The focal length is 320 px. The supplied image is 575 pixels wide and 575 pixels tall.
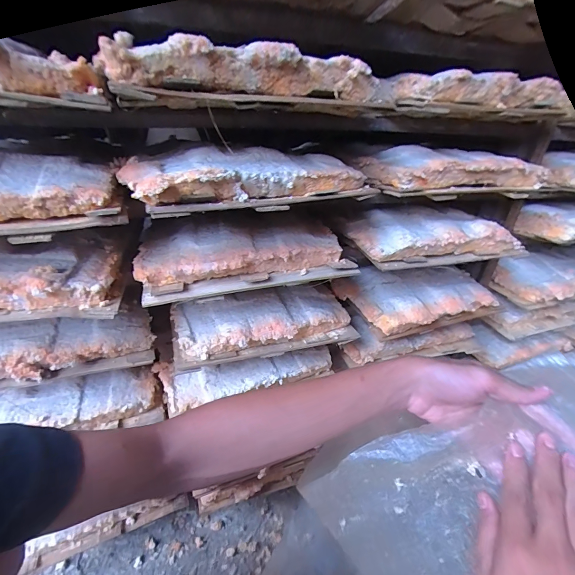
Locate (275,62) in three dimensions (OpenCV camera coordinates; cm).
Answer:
(-0.8, -16.1, 23.2)

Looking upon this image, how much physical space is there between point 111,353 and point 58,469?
156 mm

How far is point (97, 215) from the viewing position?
0.836 feet

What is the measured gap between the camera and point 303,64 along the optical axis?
0.24 metres

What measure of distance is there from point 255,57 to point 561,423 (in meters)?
0.36

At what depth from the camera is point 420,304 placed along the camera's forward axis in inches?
17.26

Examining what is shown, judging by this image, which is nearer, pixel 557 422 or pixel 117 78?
pixel 117 78

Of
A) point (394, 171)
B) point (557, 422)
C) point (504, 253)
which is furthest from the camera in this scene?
point (504, 253)

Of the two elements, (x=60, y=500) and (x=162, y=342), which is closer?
(x=60, y=500)

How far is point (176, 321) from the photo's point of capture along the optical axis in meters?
0.40

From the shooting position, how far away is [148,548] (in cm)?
52.7

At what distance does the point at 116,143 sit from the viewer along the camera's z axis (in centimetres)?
32.8

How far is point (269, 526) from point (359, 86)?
662 millimetres

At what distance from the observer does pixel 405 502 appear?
0.30m

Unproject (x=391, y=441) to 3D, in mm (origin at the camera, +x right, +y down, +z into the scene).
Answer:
(94, 138, 291)

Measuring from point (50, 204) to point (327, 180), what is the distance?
227mm

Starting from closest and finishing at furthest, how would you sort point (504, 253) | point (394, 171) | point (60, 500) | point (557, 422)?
1. point (60, 500)
2. point (557, 422)
3. point (394, 171)
4. point (504, 253)

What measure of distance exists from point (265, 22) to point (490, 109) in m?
0.23

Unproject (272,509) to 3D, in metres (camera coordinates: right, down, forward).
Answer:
(-0.027, 0.404, 0.589)

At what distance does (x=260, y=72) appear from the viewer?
0.23 meters

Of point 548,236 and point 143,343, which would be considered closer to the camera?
point 143,343

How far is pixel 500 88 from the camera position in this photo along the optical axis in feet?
1.03

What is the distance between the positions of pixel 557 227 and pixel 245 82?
0.46m
